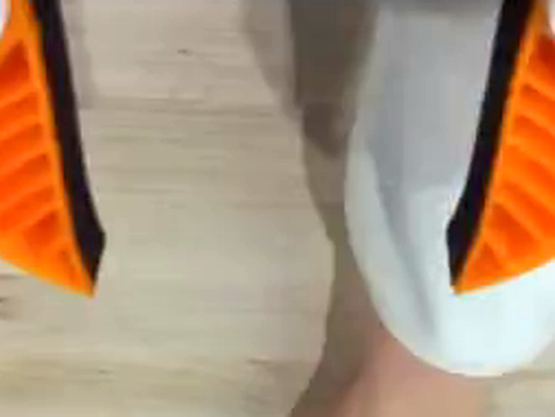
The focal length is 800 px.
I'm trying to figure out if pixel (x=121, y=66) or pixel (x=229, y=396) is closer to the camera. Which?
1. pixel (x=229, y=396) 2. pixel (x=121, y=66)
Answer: 2
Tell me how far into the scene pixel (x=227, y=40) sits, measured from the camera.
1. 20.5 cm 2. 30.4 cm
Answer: 2
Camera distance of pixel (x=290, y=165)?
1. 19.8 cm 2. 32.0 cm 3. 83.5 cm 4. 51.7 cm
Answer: 2
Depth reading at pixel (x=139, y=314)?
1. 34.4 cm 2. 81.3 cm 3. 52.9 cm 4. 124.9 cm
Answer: 1
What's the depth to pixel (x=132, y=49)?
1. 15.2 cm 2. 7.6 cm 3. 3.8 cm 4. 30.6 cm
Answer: 4
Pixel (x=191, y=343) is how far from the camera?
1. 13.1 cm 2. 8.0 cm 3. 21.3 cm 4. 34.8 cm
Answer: 4
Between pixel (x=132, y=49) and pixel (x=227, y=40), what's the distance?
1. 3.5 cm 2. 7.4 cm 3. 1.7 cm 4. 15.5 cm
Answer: 1
